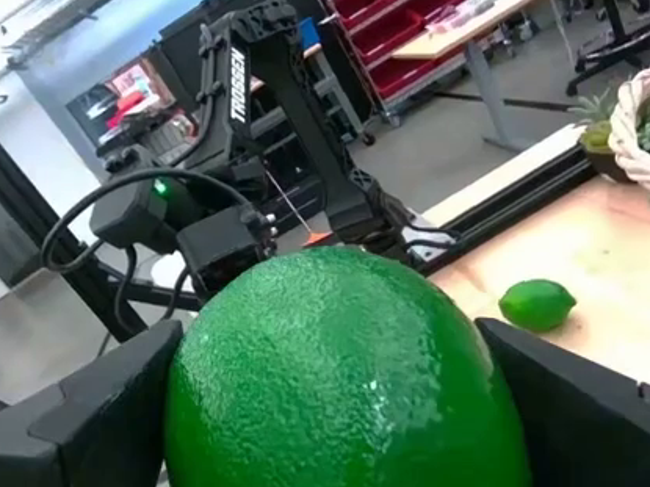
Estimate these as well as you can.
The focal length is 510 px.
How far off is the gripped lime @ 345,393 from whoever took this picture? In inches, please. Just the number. 2.8
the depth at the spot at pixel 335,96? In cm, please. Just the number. 393.7
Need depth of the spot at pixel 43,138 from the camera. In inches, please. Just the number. 172.4
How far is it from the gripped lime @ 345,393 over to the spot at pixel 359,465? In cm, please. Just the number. 0.9
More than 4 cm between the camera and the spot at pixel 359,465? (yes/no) Yes.
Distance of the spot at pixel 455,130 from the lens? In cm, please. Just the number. 343.0
